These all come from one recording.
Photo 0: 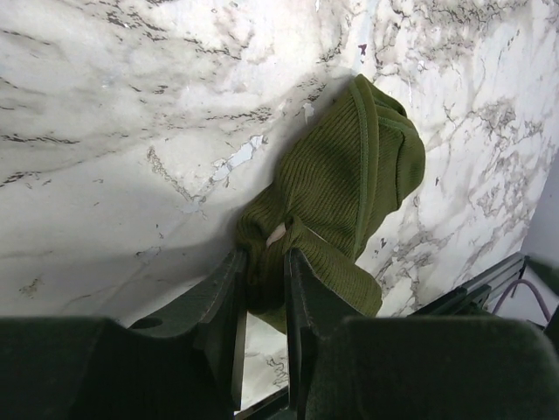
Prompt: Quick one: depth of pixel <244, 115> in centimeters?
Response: 13.9

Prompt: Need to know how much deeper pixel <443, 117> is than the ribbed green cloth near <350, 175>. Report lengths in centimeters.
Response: 10.0

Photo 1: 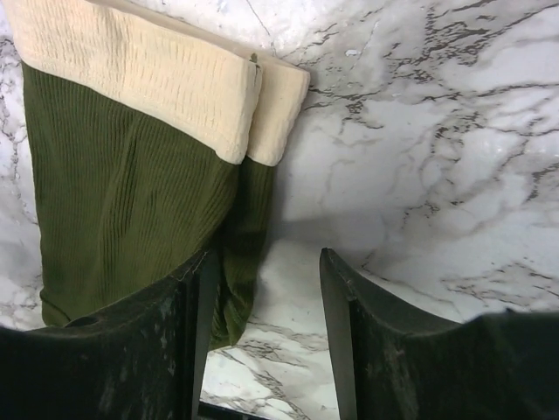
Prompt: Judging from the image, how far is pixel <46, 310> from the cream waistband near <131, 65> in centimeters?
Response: 21.7

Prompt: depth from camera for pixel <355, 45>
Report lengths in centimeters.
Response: 11.4

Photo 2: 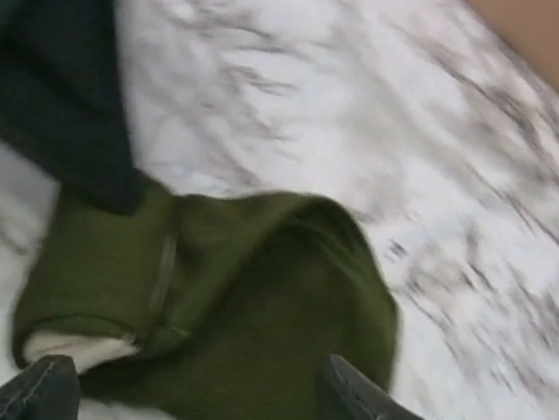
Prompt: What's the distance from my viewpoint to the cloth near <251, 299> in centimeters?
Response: 24.3

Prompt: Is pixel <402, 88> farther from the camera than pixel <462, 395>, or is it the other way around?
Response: pixel <402, 88>

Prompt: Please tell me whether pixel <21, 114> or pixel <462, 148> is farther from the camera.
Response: pixel <462, 148>

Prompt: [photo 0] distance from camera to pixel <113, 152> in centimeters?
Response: 11.0

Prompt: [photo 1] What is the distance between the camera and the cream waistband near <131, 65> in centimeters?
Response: 13.6

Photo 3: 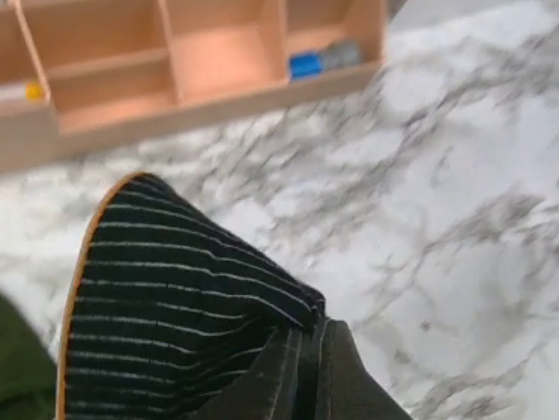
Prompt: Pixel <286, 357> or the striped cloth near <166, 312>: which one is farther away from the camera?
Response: striped cloth near <166, 312>

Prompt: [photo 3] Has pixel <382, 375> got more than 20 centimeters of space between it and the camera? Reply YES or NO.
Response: YES

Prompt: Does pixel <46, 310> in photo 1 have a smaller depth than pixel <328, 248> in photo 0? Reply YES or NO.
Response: NO

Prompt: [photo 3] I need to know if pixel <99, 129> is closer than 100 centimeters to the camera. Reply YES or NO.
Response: YES

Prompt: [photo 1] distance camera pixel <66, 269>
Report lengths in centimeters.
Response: 22.6

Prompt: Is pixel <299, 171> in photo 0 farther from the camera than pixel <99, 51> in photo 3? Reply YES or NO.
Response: NO

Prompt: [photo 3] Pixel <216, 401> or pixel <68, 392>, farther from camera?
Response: pixel <68, 392>

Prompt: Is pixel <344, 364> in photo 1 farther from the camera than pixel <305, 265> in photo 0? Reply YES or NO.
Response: NO

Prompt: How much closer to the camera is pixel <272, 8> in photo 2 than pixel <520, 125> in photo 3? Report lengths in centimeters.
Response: 17.9

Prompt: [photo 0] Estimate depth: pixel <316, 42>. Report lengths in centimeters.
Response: 15.2

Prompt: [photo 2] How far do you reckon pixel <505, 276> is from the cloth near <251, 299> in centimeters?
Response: 11.2

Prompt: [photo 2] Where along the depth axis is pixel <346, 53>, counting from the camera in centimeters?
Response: 34.2

